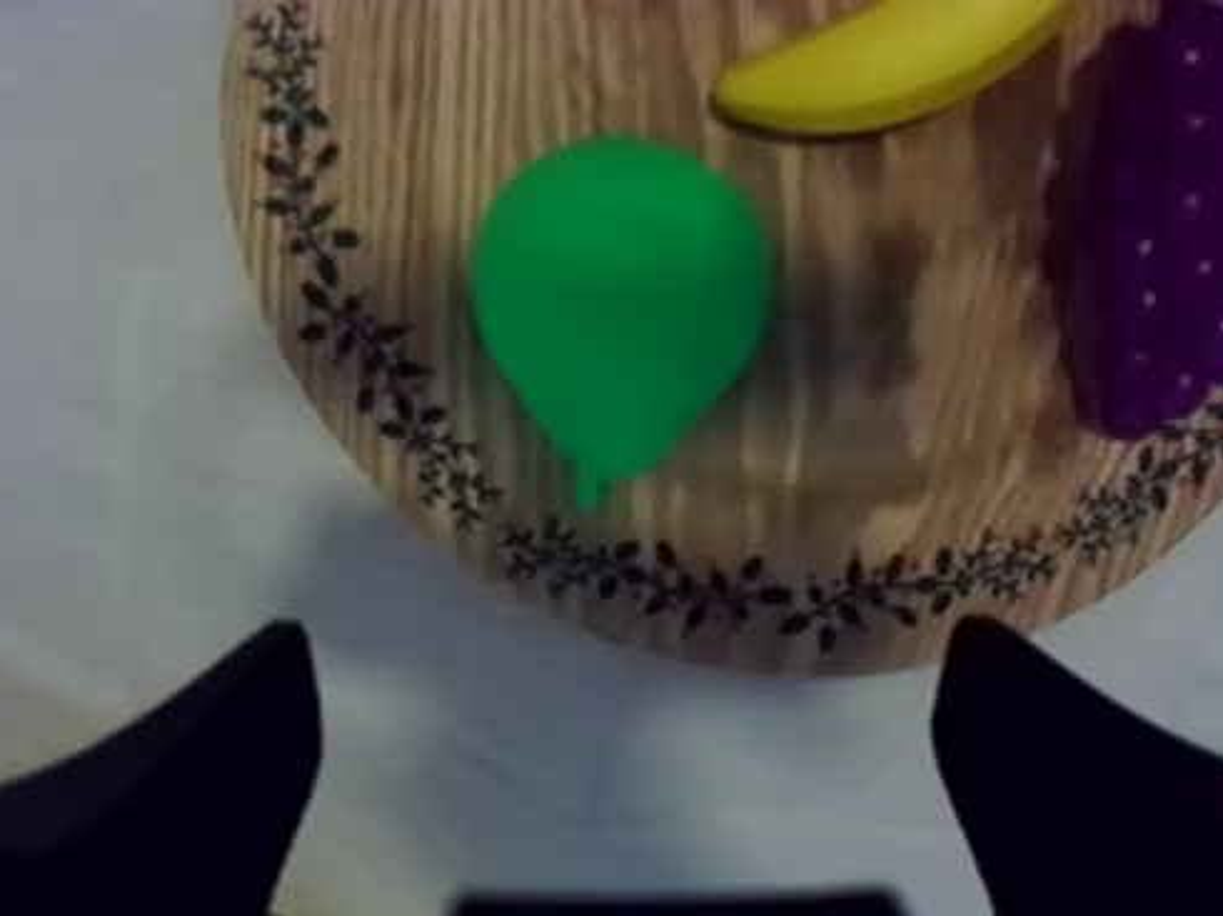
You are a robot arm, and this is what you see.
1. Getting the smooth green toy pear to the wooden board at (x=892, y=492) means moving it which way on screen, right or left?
right
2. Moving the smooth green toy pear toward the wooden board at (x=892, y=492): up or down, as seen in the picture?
down
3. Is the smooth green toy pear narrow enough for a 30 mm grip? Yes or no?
no
